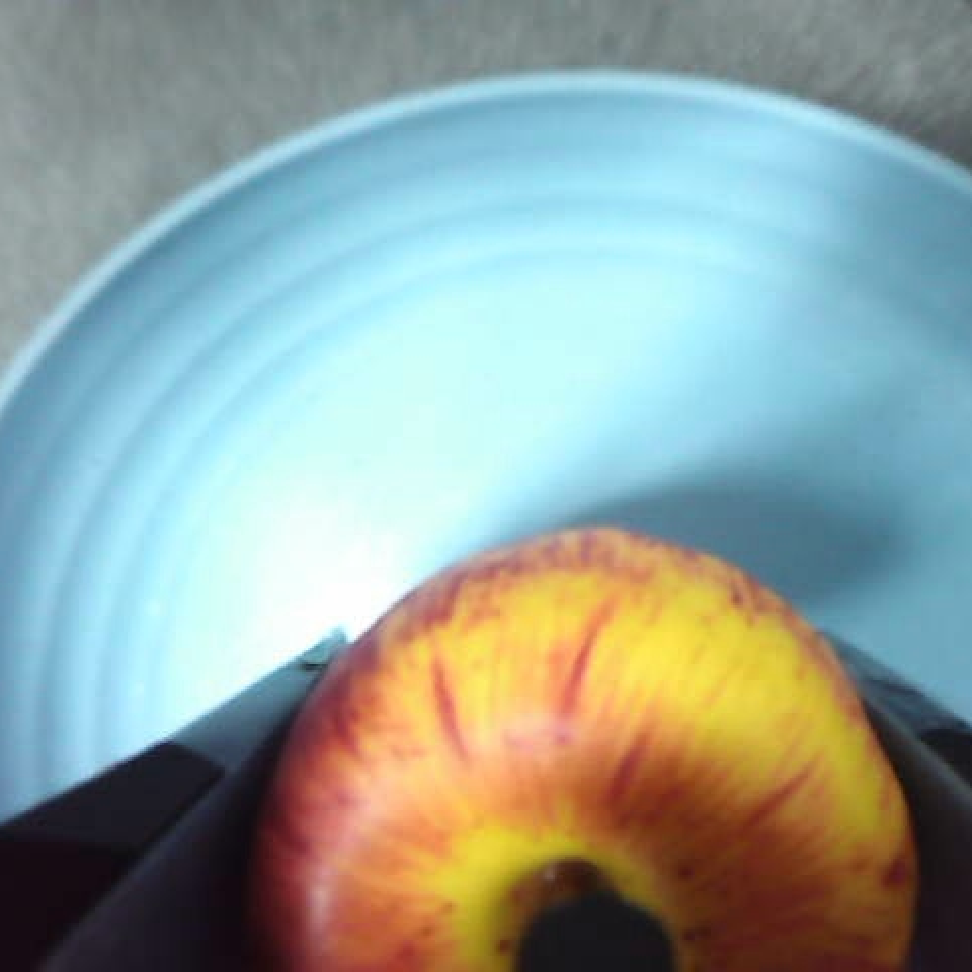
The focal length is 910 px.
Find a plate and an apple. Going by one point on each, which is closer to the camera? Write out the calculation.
Plate: pixel (711, 314), depth ≈ 14.2 cm
Apple: pixel (590, 709), depth ≈ 7.7 cm
Comparison: 7.7 < 14.2
Answer: apple
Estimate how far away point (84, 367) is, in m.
0.129
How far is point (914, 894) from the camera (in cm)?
8.7
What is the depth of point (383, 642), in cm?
8.5
